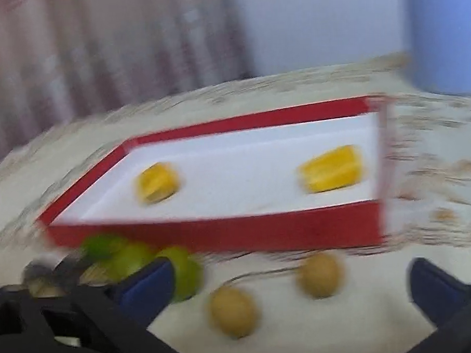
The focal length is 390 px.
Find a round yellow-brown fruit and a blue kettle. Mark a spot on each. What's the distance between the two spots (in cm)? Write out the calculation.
Round yellow-brown fruit: pixel (232, 310), depth ≈ 19.0 cm
Blue kettle: pixel (460, 17), depth ≈ 40.7 cm
Difference across the image ≈ 34.4 cm
Depth difference = 40.7 - 19.0 = 21.7 cm
Total distance = √(difference across the image² + depth difference²) = √(34.4² + 21.7²) = 40.7 cm
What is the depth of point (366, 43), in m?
1.240
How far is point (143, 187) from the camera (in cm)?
35.5
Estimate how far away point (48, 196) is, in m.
0.453
